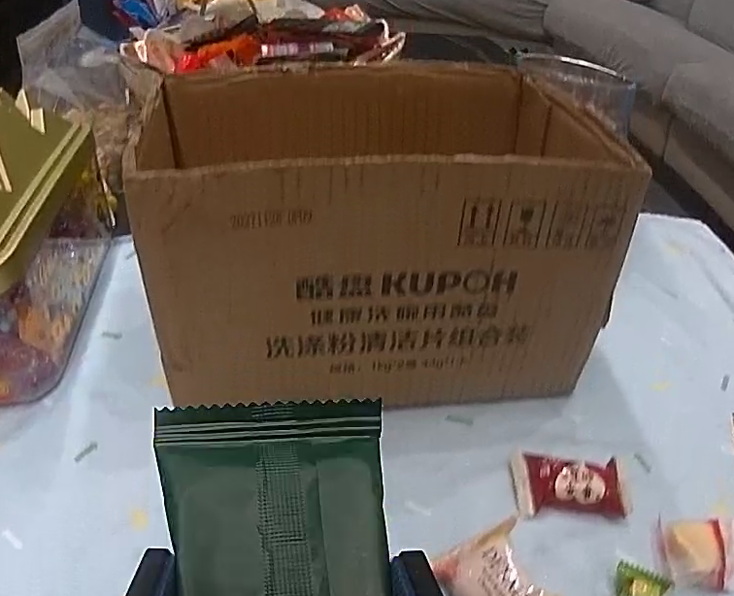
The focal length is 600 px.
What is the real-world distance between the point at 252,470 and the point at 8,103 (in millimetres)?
343

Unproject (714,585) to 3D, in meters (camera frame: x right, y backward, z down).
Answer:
(0.184, -0.241, 0.133)

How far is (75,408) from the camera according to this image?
315mm

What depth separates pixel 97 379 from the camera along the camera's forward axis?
33.4 centimetres

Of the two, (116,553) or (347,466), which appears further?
(116,553)

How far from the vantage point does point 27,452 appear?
0.939ft

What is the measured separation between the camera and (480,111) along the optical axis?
1.223 ft

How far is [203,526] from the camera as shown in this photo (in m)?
0.11

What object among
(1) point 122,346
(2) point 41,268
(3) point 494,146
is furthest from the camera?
(3) point 494,146

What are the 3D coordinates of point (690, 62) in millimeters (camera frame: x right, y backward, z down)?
(780, -1204, -593)

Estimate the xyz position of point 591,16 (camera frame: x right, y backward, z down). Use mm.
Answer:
(672, -1536, -846)

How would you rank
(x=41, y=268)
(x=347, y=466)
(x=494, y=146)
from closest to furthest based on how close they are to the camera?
1. (x=347, y=466)
2. (x=41, y=268)
3. (x=494, y=146)

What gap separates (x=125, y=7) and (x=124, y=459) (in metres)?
0.82

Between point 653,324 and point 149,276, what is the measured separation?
343 mm

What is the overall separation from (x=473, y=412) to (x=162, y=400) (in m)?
0.18

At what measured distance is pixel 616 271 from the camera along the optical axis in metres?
0.28

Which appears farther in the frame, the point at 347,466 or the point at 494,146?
the point at 494,146

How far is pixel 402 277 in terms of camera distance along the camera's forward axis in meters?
0.27

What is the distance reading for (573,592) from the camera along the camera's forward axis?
0.24m

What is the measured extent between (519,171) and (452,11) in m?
1.80

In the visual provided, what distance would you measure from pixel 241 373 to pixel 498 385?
5.55 inches

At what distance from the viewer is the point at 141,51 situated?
20.96 inches

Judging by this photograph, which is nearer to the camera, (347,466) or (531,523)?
(347,466)
